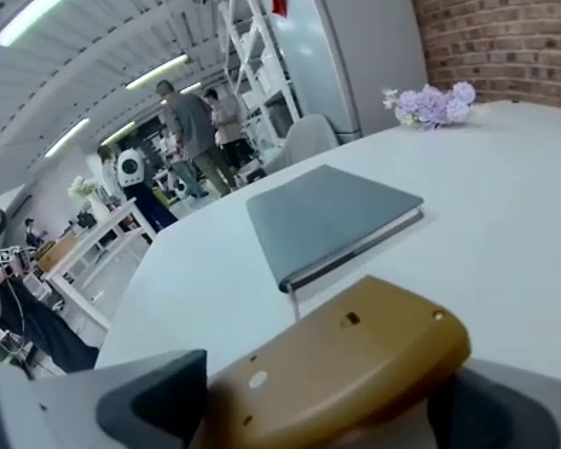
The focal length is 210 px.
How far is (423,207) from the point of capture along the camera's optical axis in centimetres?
19.1

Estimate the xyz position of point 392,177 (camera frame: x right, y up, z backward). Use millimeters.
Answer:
(151, 68, -268)

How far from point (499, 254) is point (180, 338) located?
0.284m

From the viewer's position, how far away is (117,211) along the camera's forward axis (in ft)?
4.649

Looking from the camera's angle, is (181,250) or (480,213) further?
(181,250)

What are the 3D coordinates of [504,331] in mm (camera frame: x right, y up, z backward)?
(125, -58, -72)

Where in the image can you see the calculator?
[328,369]

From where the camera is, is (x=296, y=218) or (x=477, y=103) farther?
(x=477, y=103)

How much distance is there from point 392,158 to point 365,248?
23.1cm

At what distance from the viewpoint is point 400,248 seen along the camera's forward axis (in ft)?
0.524

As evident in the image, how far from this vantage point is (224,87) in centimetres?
536.4

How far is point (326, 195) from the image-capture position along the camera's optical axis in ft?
0.842

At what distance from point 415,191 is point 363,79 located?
2.813 ft

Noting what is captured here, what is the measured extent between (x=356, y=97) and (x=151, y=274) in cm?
96.5

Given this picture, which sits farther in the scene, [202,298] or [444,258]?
[202,298]

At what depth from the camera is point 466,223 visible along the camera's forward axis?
0.489 ft

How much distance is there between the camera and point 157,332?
20.2cm

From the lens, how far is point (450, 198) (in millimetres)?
185
